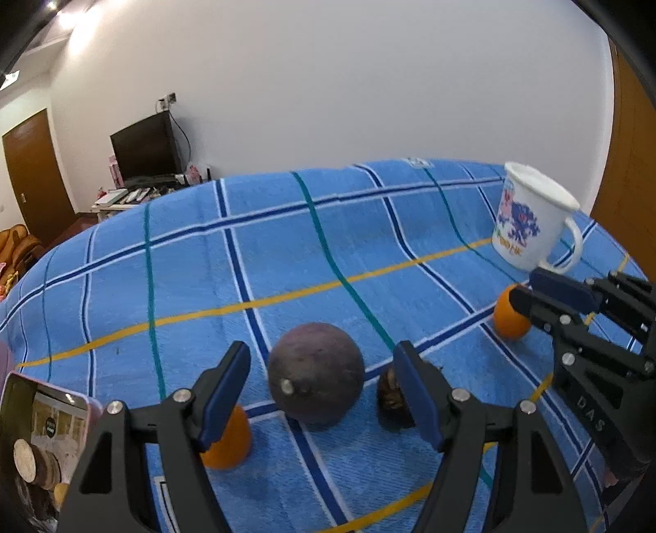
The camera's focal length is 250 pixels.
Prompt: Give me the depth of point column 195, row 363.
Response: Roughly 143 mm

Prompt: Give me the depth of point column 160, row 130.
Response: Roughly 1082 mm

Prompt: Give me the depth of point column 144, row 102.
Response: Roughly 1085 mm

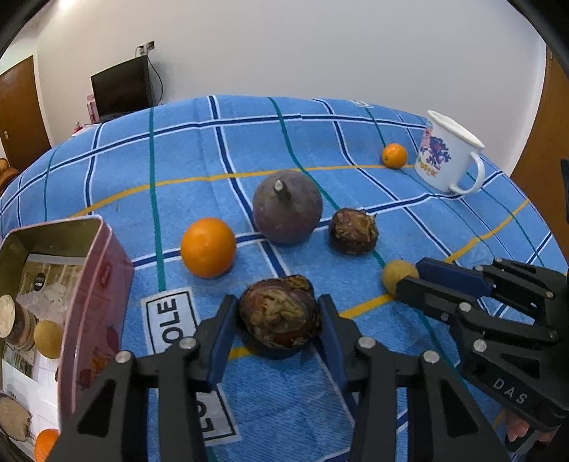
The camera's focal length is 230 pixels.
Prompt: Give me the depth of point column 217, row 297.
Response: Roughly 127 mm

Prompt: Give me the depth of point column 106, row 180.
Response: Roughly 170 mm

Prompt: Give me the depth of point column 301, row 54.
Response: Roughly 889 mm

